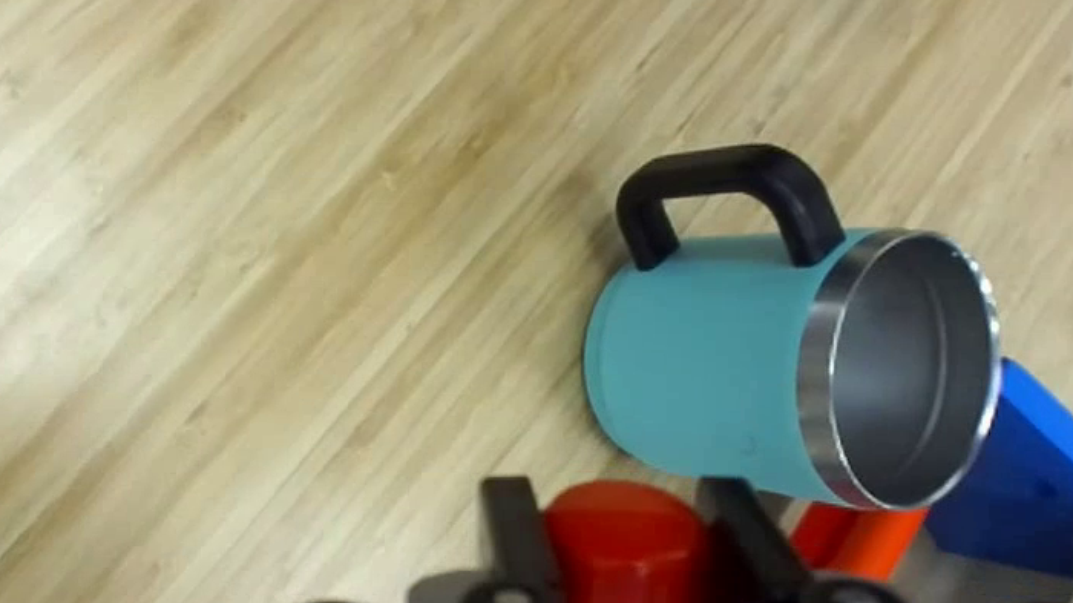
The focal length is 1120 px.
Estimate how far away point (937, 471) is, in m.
0.389
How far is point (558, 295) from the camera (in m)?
0.427
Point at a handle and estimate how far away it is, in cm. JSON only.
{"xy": [759, 171], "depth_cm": 35.7}
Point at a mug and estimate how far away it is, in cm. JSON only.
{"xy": [793, 352], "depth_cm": 36.3}
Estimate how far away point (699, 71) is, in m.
0.451
